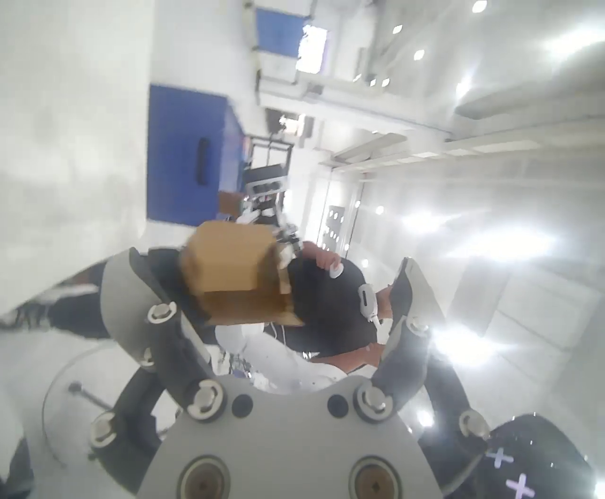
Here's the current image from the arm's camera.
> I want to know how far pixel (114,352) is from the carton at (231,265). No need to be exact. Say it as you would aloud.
two hundred six centimetres
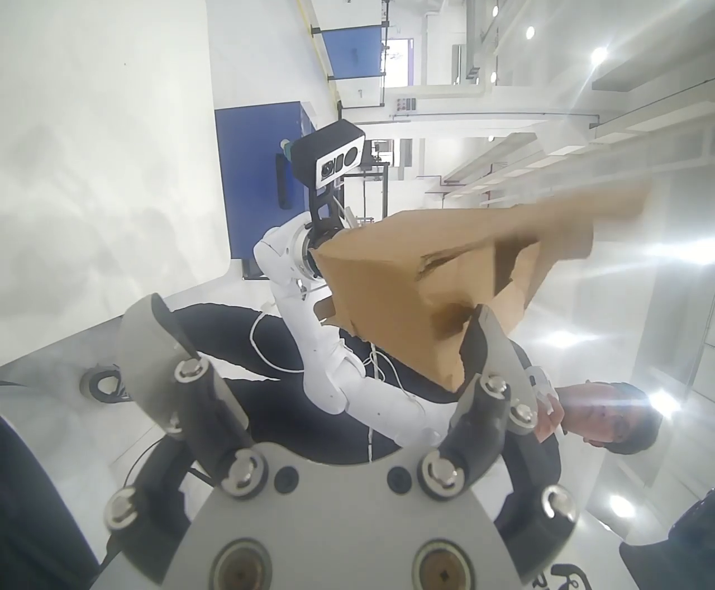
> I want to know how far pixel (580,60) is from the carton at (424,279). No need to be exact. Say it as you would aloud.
six hundred fifty-four centimetres
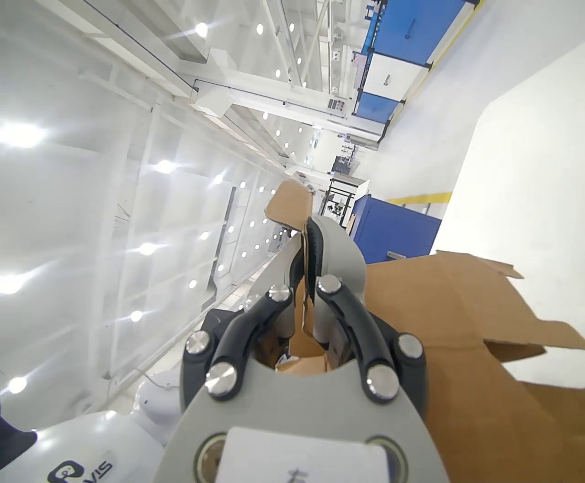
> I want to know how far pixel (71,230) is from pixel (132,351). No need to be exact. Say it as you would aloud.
two hundred thirty-five centimetres
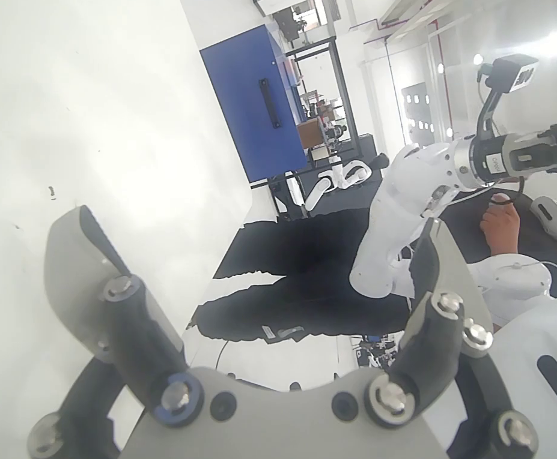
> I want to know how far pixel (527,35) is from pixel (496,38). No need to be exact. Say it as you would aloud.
sixty-six centimetres
